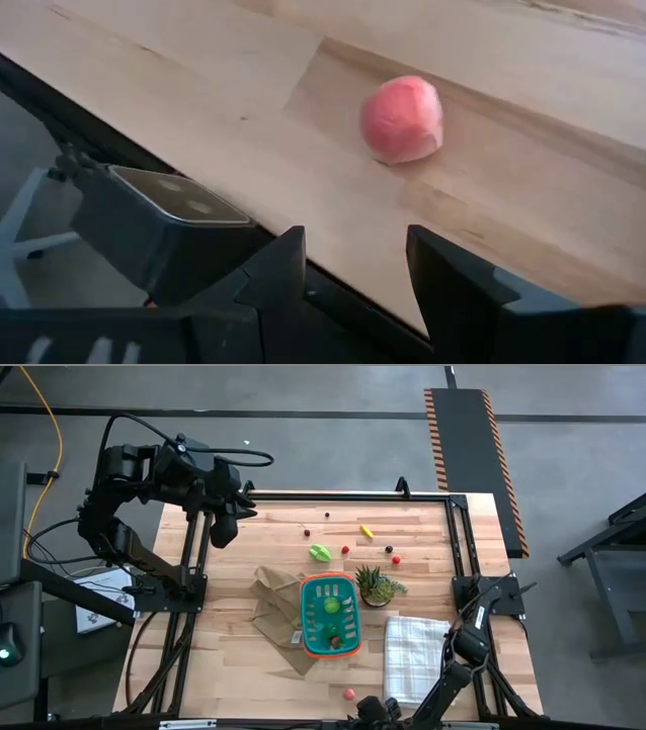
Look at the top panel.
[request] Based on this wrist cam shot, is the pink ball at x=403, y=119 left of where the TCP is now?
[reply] No.
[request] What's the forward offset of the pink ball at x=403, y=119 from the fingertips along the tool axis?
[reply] About 18 millimeters along the axis.
